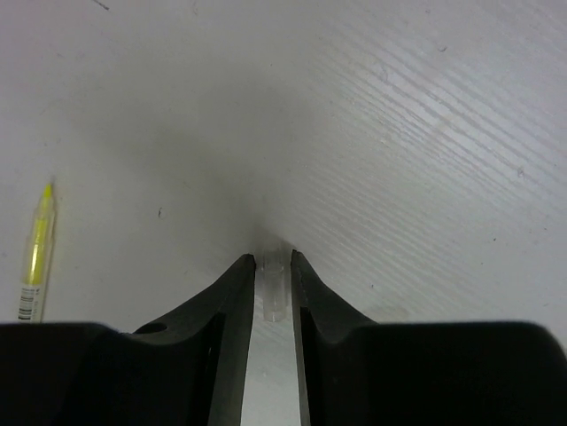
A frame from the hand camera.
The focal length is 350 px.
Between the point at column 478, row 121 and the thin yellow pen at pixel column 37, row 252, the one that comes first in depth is the point at column 478, row 121.
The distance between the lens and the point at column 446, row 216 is 0.142 m.
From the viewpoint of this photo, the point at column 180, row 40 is 0.130 m away.
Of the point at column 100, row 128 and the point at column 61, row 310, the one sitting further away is the point at column 61, row 310.
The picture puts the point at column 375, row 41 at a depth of 0.126 m.
